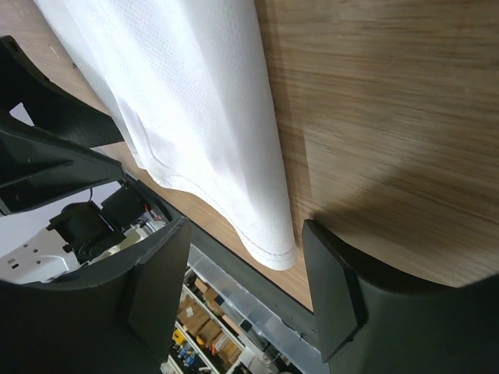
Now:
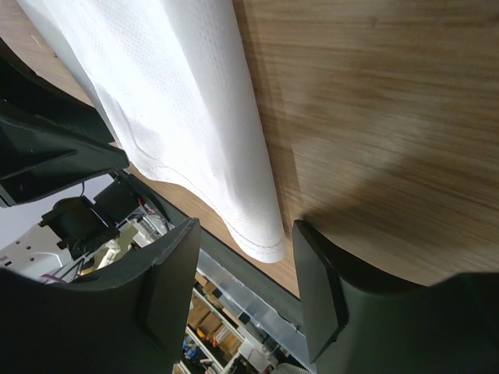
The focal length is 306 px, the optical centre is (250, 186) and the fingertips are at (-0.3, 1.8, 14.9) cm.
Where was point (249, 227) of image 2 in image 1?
[261, 235]
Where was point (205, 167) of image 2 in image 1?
[219, 176]
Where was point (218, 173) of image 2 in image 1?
[232, 182]
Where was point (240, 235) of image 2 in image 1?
[252, 243]
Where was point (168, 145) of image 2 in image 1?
[182, 154]
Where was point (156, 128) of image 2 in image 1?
[172, 139]
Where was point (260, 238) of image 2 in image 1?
[272, 246]
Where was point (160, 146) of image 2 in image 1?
[175, 156]
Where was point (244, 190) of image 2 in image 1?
[259, 200]
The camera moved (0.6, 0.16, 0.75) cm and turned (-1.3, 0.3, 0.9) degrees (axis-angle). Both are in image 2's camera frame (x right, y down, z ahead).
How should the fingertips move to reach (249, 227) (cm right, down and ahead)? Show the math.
In image 1: (261, 235)
Lens distortion: small
With the camera's turn undone = (261, 235) rotated by (1.3, -0.3, -0.9) degrees = (260, 228)
Shift in x = 260 - 249 = 11 px
Pixels from centre = 260 - 250 = 10 px
Depth = (focal length * move right - pixels from centre * move ahead) / shift = (306 * 0.6 - 10 * 0.75) / 11 = (183.6 - 7.5) / 11 = 176.1 / 11 = 16.0 cm
Right of the camera = (x - centre x) * depth / focal length = (249 - 250) * 16.0 / 306 = -0.1 cm
Down from the camera = (y - centre y) * depth / focal length = (227 - 186) * 16.0 / 306 = 2.1 cm
From the fingertips = (right, down, depth) - fingertips = (-0.1, 2.1, 16.0) - (-0.3, 1.8, 14.9) = (0.2, 0.3, 1.1) cm
Between the fingers? maybe
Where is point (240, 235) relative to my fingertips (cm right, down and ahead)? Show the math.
In image 1: (252, 243)
Lens distortion: small
With the camera's turn undone = (252, 243) rotated by (1.3, -0.3, -0.9) degrees = (251, 236)
Shift in x = 251 - 240 = 11 px
Pixels from centre = 251 - 250 = 1 px
Depth = (focal length * move right - pixels from centre * move ahead) / shift = (306 * 0.6 - 1 * 0.75) / 11 = (183.6 - 0.75) / 11 = 182.85 / 11 = 16.6 cm
Right of the camera = (x - centre x) * depth / focal length = (240 - 250) * 16.6 / 306 = -0.5 cm
Down from the camera = (y - centre y) * depth / focal length = (235 - 186) * 16.6 / 306 = 2.7 cm
From the fingertips = (right, down, depth) - fingertips = (-0.5, 2.7, 16.6) - (-0.3, 1.8, 14.9) = (-0.2, 0.9, 1.7) cm
Between the fingers? no
